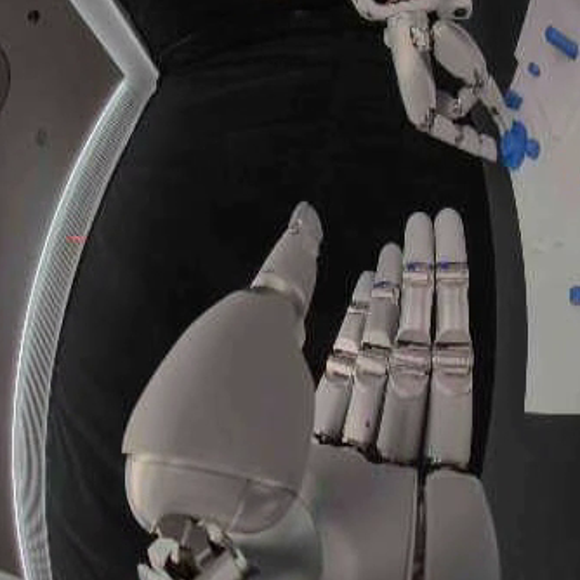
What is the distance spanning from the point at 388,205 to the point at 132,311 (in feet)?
3.115

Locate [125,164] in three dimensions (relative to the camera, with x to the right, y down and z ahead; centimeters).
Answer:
(-89.7, -56.5, 106.6)

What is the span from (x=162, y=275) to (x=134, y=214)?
0.353m

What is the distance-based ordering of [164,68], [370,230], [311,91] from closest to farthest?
[370,230]
[311,91]
[164,68]

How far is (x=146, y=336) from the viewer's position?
0.748 m

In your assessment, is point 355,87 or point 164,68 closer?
point 355,87

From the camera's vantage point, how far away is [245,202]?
84.0 cm

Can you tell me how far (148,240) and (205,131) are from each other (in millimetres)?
496

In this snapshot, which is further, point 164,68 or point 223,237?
point 164,68

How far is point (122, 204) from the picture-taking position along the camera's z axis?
972 millimetres

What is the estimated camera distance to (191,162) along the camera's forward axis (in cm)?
96.0

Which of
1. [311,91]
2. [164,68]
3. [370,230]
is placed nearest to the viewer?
[370,230]

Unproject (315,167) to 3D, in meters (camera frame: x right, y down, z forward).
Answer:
(0.091, -0.357, 0.826)

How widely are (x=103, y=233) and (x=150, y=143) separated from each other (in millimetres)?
458

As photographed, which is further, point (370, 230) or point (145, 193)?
point (145, 193)

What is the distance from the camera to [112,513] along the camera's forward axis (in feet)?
1.873

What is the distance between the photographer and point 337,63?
0.985 meters

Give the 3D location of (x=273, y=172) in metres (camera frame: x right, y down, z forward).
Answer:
(-0.061, -0.352, 0.858)

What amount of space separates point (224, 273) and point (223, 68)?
1.116 m

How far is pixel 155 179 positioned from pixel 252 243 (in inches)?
24.22

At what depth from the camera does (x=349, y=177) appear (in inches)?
30.70

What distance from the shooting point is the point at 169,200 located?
0.915 meters

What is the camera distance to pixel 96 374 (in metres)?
0.737
